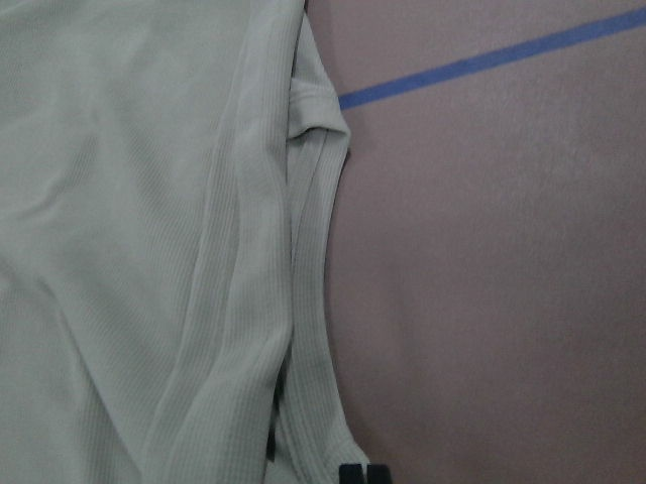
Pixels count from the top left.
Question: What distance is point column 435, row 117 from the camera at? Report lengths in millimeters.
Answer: Roughly 231 mm.

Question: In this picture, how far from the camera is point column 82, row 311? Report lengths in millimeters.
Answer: It's roughly 244 mm from the lens.

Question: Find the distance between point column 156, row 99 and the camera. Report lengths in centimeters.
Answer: Roughly 29.7 cm.

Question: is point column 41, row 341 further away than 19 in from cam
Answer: Nope.

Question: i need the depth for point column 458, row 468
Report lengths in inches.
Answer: It's roughly 6.8 in from the lens.

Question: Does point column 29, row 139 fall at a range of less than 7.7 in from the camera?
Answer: Nope.

